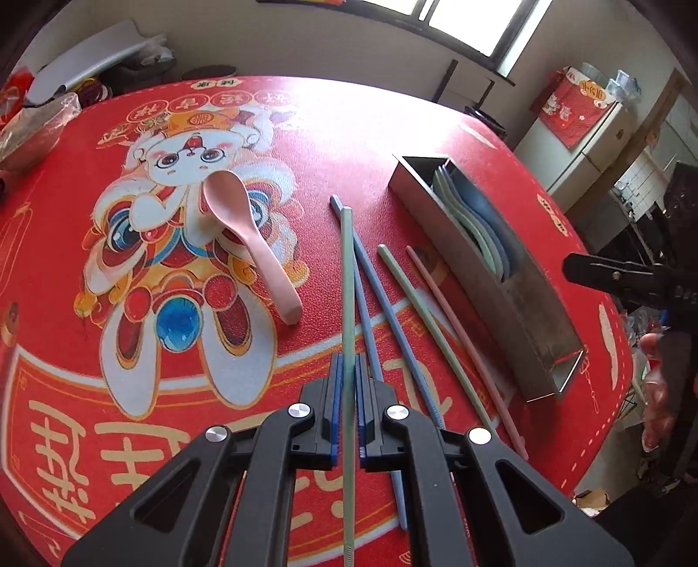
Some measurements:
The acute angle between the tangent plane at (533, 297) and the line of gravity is 6 deg.
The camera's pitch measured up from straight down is 35 deg.
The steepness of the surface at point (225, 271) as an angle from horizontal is 0 deg.
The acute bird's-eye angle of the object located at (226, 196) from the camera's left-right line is 50 deg.
